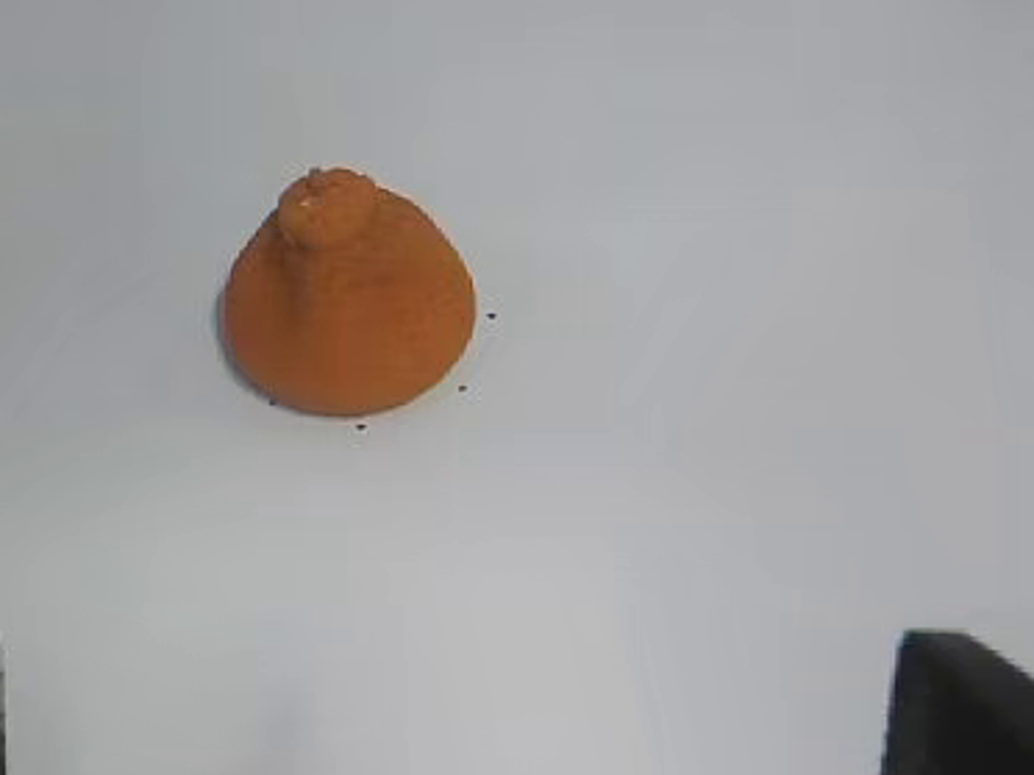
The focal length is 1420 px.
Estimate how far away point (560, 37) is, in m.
0.749
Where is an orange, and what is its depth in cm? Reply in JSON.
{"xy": [348, 298], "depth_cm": 54.3}
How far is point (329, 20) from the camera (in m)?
0.764
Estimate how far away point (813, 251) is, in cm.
62.1
